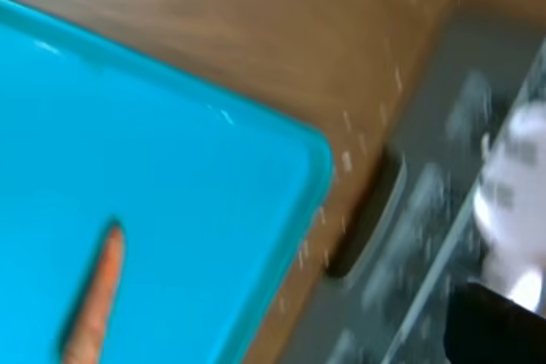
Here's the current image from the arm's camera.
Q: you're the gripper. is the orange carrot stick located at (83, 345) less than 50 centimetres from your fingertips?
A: Yes.
